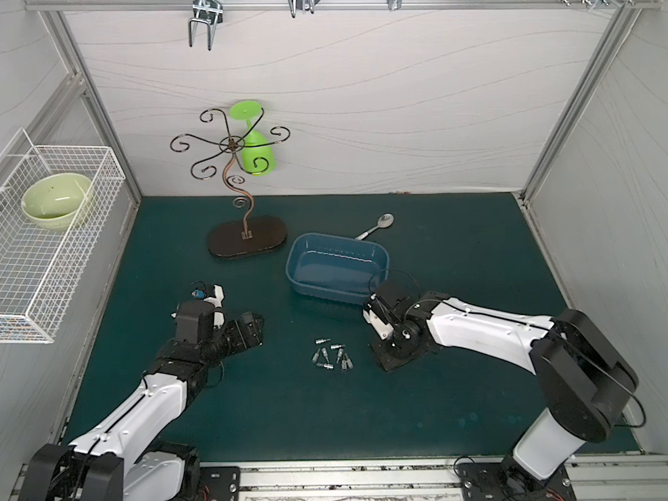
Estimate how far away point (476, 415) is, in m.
0.838
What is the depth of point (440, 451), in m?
0.798
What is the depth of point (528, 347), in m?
0.499
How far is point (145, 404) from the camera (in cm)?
53.9
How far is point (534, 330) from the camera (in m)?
0.516
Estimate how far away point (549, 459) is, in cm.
58.8
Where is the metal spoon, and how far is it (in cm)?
(386, 220), 116.3 cm
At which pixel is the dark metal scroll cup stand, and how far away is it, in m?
(231, 242), 1.093 m
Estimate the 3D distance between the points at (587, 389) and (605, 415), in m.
0.030
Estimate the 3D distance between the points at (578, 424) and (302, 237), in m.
0.706
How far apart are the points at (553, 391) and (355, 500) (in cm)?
45.2
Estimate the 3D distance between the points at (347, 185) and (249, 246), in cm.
34.9
